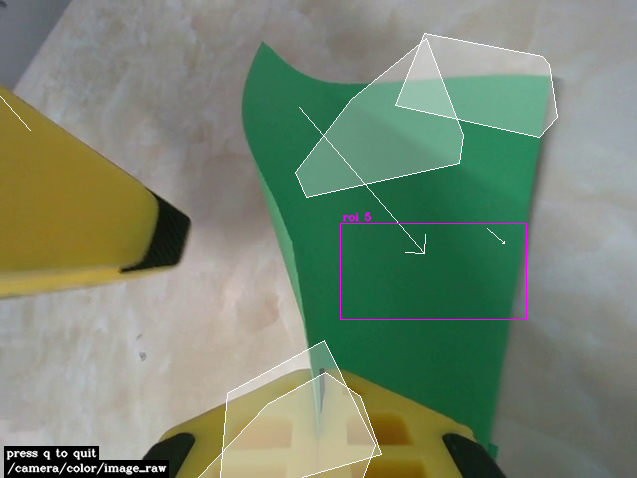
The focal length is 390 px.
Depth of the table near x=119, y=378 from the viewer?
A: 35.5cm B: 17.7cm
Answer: B
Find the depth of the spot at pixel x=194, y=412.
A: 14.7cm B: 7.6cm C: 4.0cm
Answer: A
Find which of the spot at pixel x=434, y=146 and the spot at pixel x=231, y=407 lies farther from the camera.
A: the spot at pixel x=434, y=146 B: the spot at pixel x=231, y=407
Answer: A
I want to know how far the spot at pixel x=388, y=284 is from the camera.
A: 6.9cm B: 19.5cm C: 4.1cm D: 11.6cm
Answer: D
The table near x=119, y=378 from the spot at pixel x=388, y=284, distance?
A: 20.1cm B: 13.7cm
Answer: B
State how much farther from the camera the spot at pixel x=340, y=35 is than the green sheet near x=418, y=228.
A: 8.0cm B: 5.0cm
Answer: B
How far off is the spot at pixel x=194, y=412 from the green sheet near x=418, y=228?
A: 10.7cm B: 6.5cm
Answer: A
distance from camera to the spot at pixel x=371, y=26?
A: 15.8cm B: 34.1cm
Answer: A
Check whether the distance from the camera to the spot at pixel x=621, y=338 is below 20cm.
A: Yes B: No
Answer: A
